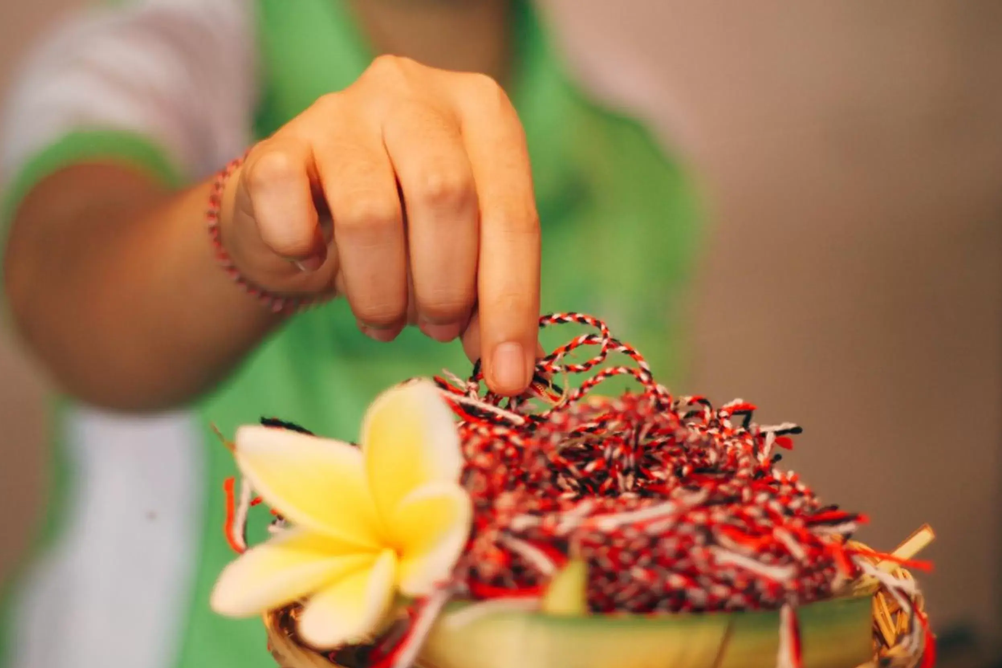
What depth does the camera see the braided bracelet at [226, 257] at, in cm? 47.4 cm
